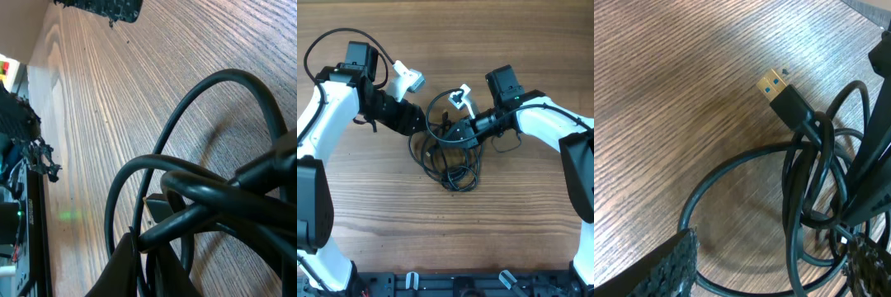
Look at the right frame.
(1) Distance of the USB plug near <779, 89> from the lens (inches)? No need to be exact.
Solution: 5 inches.
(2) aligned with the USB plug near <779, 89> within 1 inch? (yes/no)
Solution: No.
